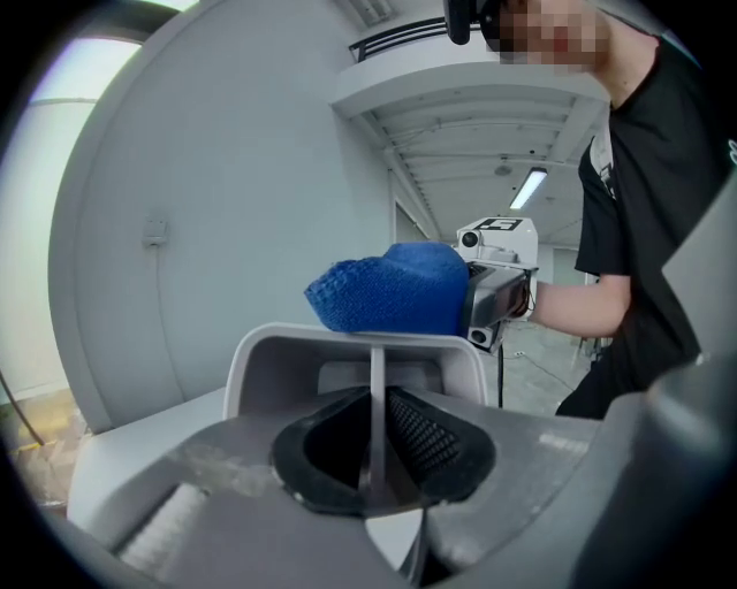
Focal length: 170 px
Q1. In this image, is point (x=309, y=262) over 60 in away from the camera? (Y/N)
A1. N

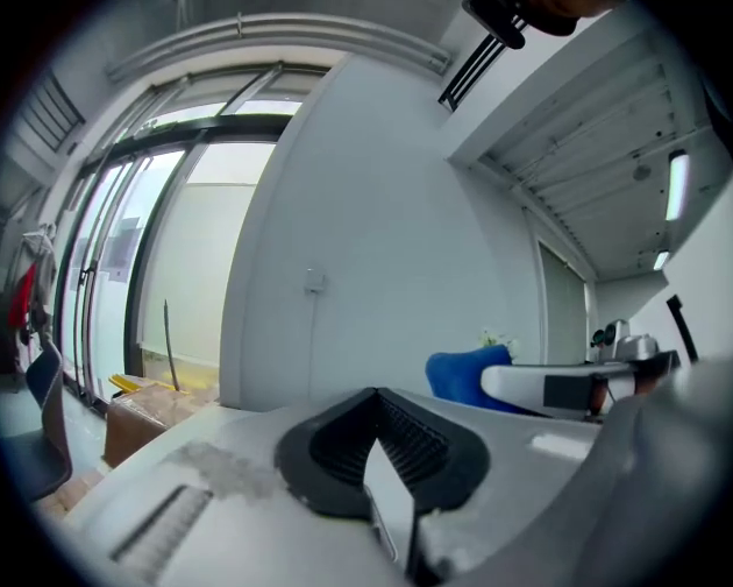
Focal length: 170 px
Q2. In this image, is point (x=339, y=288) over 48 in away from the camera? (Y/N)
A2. N

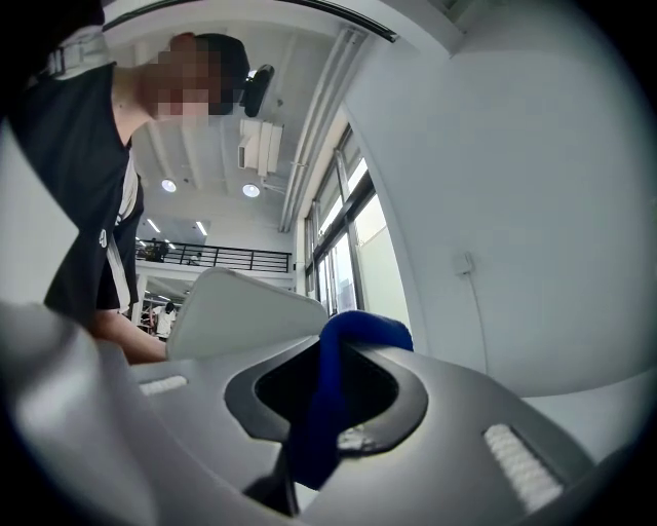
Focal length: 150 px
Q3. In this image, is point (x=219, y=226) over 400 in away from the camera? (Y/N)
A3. N

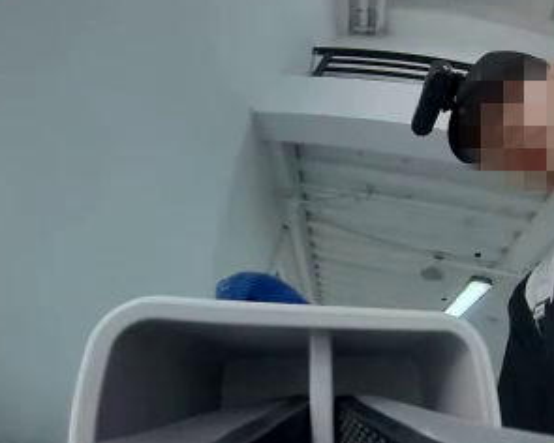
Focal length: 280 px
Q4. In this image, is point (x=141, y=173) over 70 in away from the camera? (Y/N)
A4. N

